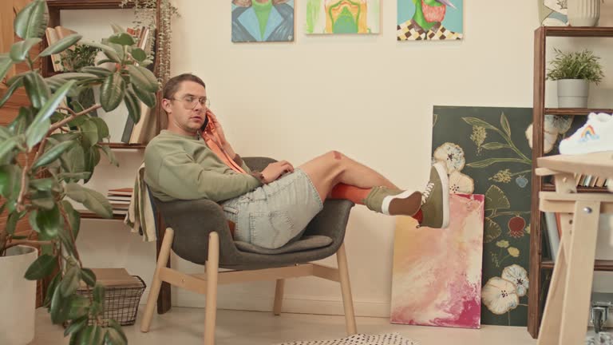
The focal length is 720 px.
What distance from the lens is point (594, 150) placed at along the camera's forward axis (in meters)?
2.47

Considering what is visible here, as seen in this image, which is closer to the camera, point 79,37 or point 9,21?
point 79,37

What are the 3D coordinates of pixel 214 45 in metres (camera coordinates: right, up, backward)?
(-0.49, 0.68, -3.87)

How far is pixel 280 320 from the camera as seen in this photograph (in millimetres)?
3676

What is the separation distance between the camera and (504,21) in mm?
3672

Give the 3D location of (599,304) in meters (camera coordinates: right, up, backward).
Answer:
(1.39, -0.62, -3.42)

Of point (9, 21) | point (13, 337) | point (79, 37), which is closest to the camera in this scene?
point (79, 37)

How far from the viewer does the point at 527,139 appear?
3.67 meters

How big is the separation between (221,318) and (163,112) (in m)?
1.10

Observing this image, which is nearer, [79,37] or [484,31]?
[79,37]

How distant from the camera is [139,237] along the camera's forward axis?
13.1ft

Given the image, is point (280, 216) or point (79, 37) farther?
point (280, 216)

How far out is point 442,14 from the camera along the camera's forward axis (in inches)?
145

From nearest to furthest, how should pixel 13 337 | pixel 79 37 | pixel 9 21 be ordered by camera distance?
pixel 79 37 → pixel 13 337 → pixel 9 21

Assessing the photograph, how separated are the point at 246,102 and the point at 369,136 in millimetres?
680

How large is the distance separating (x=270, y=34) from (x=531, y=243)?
1.70 m

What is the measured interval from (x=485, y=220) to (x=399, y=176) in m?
0.49

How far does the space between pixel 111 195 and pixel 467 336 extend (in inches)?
74.8

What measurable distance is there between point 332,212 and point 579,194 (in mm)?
1162

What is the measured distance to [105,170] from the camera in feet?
13.0

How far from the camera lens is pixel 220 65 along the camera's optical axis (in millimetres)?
3869

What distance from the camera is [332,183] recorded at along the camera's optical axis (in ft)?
10.6

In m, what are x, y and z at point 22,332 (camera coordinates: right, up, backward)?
(-1.09, -0.62, -2.79)
